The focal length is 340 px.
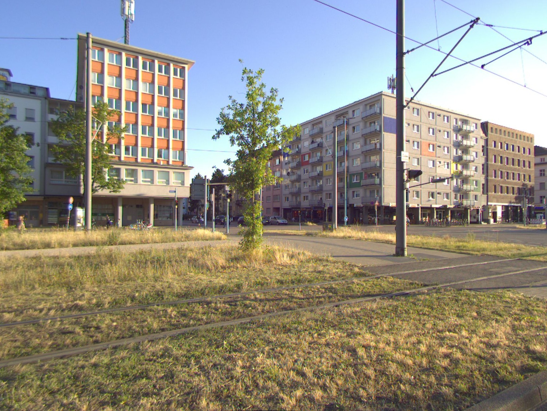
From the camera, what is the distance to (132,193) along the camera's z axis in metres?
45.4

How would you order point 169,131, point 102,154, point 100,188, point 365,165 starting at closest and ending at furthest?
1. point 102,154
2. point 100,188
3. point 169,131
4. point 365,165

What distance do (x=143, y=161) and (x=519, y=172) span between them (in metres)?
83.0

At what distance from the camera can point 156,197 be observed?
169ft

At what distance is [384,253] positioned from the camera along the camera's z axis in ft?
39.0

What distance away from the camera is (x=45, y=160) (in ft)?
145

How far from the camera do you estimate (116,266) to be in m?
8.26

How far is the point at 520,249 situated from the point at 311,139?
5770 centimetres

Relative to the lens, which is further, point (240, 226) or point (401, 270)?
point (240, 226)

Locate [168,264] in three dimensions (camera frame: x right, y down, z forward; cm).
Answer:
(-269, 146, 855)

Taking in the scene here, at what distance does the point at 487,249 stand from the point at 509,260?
252 cm

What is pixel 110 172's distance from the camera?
42.7 meters

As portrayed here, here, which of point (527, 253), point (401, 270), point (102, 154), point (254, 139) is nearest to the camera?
point (401, 270)

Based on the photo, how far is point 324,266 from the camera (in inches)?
351

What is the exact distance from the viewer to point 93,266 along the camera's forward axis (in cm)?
913

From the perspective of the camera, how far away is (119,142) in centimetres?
4318

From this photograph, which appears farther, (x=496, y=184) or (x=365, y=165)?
(x=496, y=184)

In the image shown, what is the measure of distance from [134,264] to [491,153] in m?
83.0

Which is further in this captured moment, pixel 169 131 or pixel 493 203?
pixel 493 203

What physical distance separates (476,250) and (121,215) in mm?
46714

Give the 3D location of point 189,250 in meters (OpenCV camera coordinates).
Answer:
(-2.92, 1.51, 11.60)

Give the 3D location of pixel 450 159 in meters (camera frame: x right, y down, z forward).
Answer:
(33.84, -8.54, 65.34)

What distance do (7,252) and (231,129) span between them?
879 centimetres
